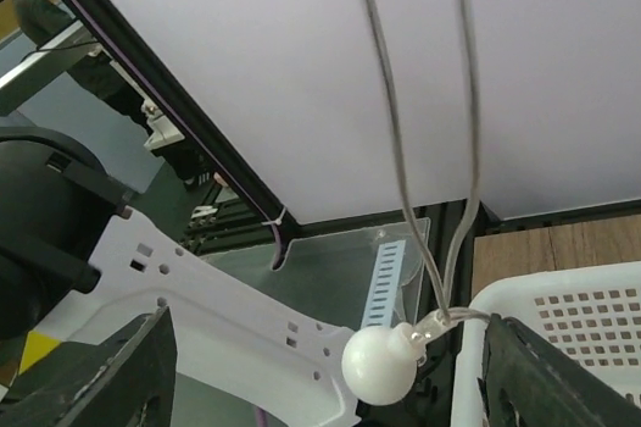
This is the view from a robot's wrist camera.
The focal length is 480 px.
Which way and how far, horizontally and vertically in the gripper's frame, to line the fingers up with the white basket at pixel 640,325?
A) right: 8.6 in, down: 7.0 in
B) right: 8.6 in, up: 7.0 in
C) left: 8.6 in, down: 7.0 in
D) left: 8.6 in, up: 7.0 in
A
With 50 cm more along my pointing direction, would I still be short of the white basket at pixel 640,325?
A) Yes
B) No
B
